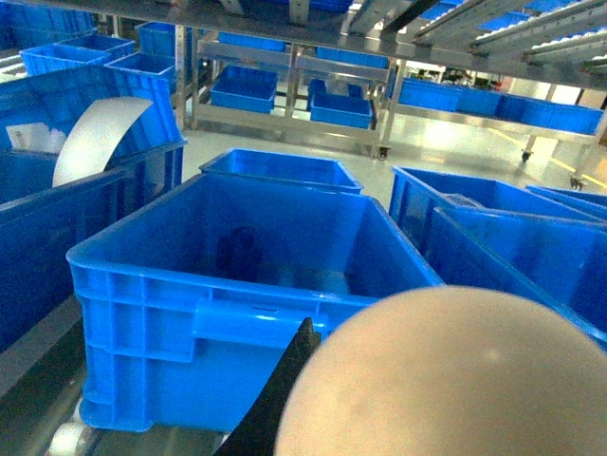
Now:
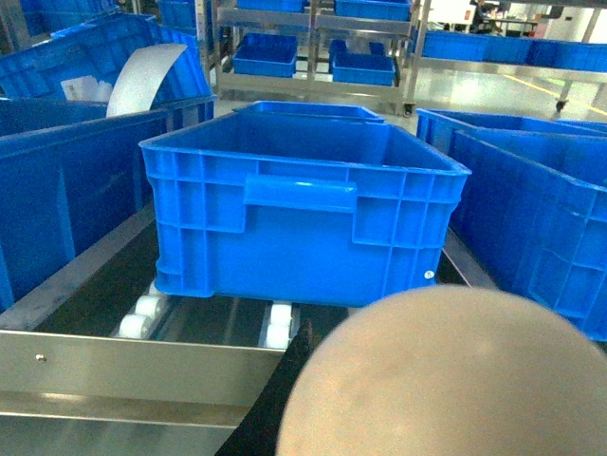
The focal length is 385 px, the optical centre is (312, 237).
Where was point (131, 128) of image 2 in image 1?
[77, 196]
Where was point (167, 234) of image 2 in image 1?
[98, 358]
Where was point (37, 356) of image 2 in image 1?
out of view
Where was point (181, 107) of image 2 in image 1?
[145, 159]
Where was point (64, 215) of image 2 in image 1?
out of view
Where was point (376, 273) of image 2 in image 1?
hidden
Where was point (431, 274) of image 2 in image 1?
hidden
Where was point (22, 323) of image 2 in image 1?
out of view
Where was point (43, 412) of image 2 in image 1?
out of view
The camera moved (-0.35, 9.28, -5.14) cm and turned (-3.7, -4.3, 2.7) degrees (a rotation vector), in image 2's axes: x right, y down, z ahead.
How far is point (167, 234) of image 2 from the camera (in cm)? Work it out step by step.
In image 1: (98, 358)
Lens distortion: small
Without the rotation = (98, 358) rotated by (3.7, 4.3, -2.7) degrees = (143, 336)
Parallax in y = 336 - 234 = 102 px
Pixels from centre = 336 - 237 = 99 px
Depth = (focal length * move down - pixels from centre * move ahead) / parallax = (385 * 9.28 - 99 * (-5.14)) / 102 = (3572.8 - (-508.86)) / 102 = 4081.66 / 102 = 40.0 cm
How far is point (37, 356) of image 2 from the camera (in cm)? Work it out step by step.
In image 1: out of view, so can't triangulate
Depth by eye ≈ 32.9 cm
